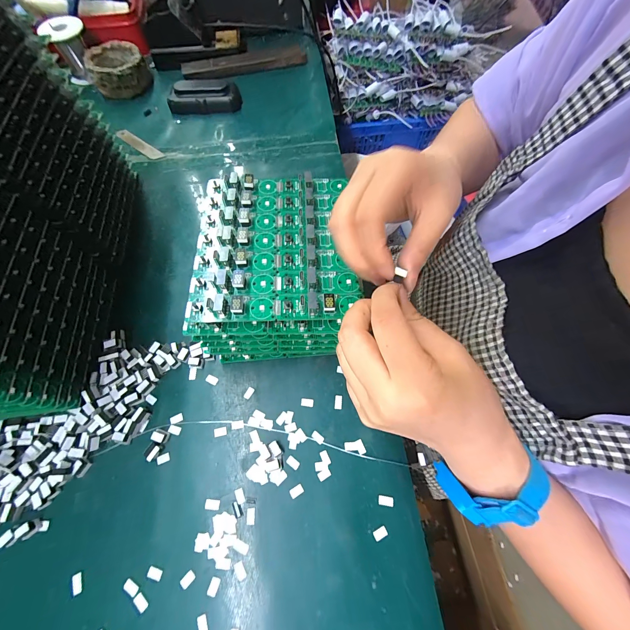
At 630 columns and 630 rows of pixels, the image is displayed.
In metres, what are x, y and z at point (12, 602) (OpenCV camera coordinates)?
(-0.233, 0.221, 0.217)

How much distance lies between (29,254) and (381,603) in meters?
0.39

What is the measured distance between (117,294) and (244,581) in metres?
0.30

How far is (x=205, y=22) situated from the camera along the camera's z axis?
19.17 inches

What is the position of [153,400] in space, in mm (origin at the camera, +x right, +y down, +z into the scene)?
(-157, 83, 275)

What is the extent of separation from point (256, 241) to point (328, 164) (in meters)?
0.22

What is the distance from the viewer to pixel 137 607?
0.699 feet

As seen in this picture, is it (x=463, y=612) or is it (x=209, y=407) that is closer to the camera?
(x=209, y=407)

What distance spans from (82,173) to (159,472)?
0.31m

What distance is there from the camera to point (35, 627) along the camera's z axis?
21.1 cm

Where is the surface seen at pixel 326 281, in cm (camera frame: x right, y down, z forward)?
(0.9, -2.7, 23.0)

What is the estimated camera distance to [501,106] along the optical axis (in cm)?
26.0

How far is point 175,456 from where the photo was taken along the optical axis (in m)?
0.26

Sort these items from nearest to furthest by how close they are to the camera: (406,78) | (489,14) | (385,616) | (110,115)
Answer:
1. (385,616)
2. (110,115)
3. (406,78)
4. (489,14)

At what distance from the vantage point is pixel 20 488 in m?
0.24

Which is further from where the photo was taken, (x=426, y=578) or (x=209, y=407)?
(x=209, y=407)

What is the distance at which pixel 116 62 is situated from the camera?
0.46 metres

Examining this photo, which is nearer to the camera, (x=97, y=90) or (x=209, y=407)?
(x=209, y=407)

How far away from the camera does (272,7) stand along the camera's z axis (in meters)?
0.53

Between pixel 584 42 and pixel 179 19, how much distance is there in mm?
541

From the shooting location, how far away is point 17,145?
229 mm

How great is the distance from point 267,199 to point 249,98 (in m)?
0.31

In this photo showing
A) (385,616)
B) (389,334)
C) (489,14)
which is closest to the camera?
(389,334)
